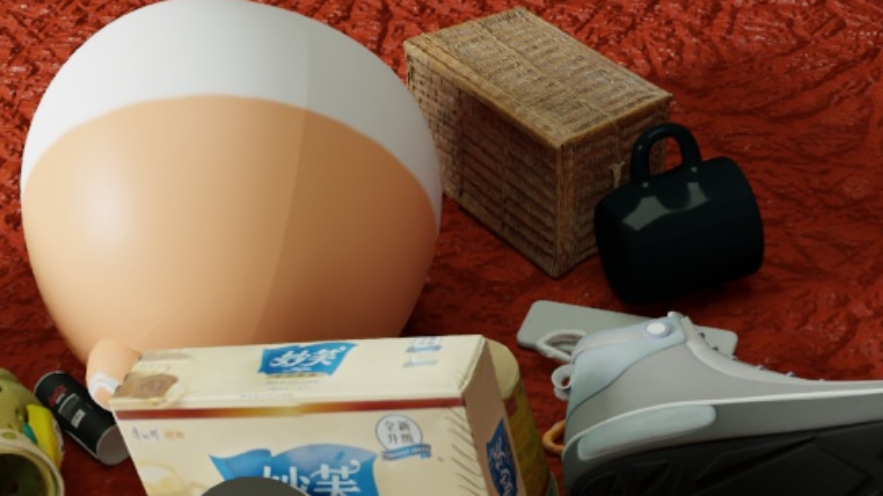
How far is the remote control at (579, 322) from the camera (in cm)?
101.9
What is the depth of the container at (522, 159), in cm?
111.2
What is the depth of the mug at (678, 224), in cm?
102.4
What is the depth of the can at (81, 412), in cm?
100.2
